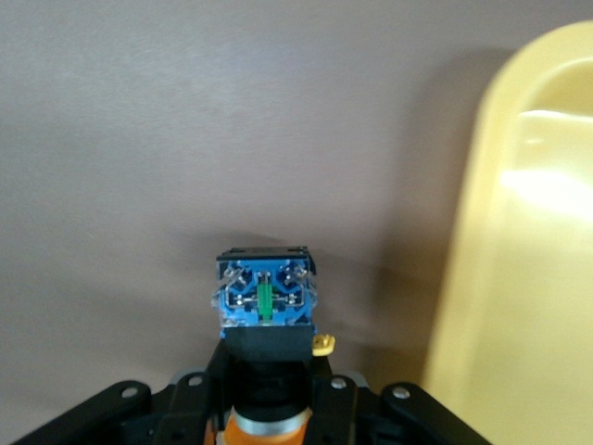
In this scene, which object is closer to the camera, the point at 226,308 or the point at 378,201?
the point at 226,308

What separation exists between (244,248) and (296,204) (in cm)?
3.6

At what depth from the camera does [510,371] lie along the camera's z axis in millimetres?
177

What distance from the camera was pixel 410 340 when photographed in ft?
0.57

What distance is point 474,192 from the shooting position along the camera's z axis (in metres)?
0.13

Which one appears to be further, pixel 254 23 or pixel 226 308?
pixel 254 23

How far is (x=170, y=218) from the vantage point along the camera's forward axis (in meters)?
0.17

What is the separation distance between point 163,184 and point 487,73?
0.508 ft

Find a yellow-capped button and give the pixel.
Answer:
(323, 345)

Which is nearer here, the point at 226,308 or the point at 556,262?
the point at 226,308

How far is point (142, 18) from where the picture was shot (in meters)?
0.16

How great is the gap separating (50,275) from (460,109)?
20.8cm

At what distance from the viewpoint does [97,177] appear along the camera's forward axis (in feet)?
0.55

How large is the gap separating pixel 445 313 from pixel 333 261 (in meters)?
0.05

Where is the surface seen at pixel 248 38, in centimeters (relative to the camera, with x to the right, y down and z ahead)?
(-2.2, -8.2, 15.8)

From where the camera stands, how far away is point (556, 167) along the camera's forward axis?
163 millimetres

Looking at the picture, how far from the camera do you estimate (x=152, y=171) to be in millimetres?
166

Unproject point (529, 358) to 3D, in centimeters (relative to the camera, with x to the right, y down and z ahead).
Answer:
(11.5, 6.7, 17.6)
